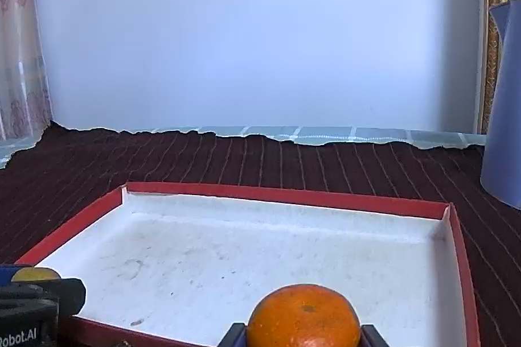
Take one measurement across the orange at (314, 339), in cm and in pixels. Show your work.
Physical size ≈ 3.5 cm
Opposite edges: (247, 339), (360, 339)
Size in pixels = 360 − 247 = 113 px
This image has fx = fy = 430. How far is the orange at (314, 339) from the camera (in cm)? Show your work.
Depth = focal length × physical size / size in pixels = 430 × 3.5 / 113 = 13.3 cm
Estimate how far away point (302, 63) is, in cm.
86.3
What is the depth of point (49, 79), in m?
1.055
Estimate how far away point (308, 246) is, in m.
0.344
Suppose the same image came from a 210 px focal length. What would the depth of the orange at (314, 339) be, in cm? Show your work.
Depth = focal length × physical size / size in pixels = 210 × 3.5 / 113 = 6.5 cm
